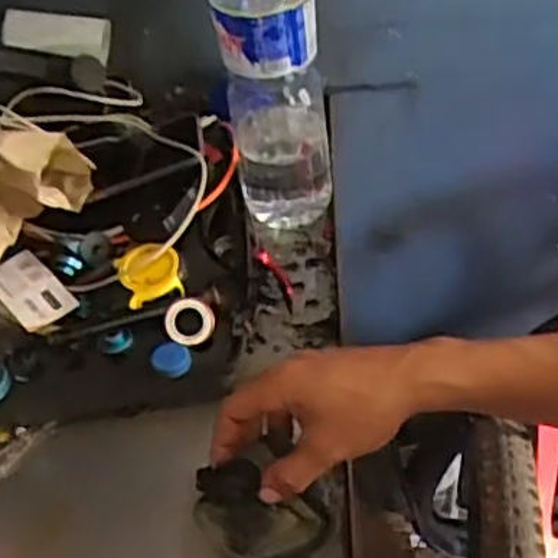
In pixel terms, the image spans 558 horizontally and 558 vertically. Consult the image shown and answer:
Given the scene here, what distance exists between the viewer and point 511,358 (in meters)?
0.494

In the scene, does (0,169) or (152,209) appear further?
(152,209)

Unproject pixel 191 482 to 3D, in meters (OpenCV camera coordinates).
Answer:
(-0.069, 0.159, 0.639)

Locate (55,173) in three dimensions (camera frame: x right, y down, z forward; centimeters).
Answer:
(-20.5, -9.6, 76.8)

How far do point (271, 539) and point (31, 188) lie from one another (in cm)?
34.1

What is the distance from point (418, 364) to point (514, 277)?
0.746 meters

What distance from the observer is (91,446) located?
26.57 inches

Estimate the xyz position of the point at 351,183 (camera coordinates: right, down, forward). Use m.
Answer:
(0.092, -0.121, 1.066)

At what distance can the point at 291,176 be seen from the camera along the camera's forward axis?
2.756ft

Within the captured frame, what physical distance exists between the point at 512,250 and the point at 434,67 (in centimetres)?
33.2

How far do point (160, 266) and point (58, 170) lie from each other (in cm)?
14.7

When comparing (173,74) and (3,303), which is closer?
(3,303)

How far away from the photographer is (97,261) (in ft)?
2.427

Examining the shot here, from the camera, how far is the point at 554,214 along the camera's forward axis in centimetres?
113.5

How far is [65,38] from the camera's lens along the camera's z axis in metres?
0.842

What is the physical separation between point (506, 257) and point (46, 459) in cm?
74.0

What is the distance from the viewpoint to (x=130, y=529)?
0.632 metres

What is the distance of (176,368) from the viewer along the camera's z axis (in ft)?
2.159

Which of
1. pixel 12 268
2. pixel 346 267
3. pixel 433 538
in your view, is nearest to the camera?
pixel 12 268

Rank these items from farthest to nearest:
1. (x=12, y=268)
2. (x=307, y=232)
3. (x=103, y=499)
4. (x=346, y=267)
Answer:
(x=346, y=267) → (x=307, y=232) → (x=12, y=268) → (x=103, y=499)

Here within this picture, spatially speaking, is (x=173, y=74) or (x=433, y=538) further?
(x=433, y=538)

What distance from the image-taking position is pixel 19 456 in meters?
0.667

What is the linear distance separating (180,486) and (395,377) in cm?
22.8
